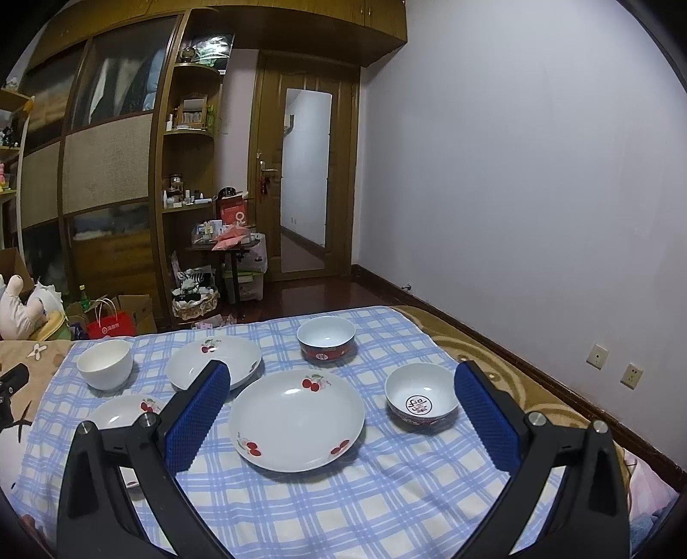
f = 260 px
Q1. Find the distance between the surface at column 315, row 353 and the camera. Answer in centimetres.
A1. About 45.5 cm.

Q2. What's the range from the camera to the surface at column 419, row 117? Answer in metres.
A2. Approximately 1.452 m.

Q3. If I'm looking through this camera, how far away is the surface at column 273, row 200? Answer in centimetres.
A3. Depth: 197.7 cm.

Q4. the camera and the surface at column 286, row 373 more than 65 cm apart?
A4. no

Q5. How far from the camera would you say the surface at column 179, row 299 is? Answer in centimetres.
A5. I'd estimate 125.5 cm.

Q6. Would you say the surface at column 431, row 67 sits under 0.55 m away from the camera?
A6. no

